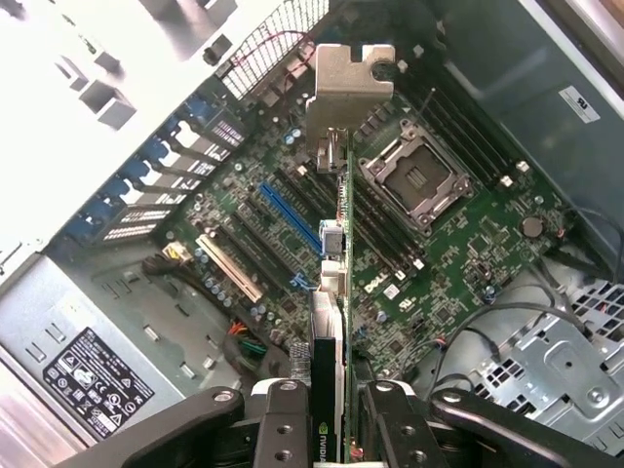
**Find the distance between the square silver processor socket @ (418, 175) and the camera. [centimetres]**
Seen from the camera, the square silver processor socket @ (418, 175) lies at a depth of 37.7 centimetres.

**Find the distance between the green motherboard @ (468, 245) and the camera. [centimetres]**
Seen from the camera, the green motherboard @ (468, 245) lies at a depth of 38.3 centimetres.

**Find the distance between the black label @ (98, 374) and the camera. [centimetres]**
Seen from the camera, the black label @ (98, 374) lies at a depth of 25.6 centimetres.

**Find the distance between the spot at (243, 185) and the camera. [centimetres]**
Seen from the camera, the spot at (243, 185) lies at a depth of 38.8 centimetres.

